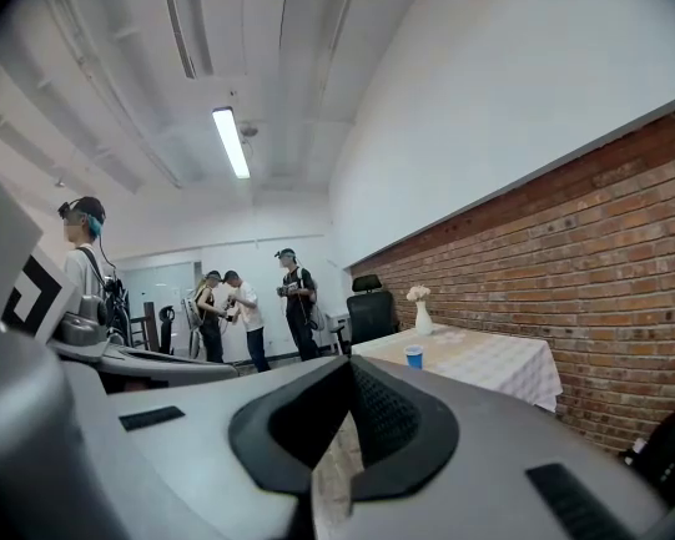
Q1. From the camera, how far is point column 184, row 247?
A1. Approx. 2.90 metres

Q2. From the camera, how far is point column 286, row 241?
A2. Approx. 3.38 metres

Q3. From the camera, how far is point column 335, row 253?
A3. Approx. 3.56 metres

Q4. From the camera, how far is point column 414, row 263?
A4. Approx. 1.58 metres

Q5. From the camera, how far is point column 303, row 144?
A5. Approx. 2.46 metres

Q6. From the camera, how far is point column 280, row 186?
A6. Approx. 3.37 metres

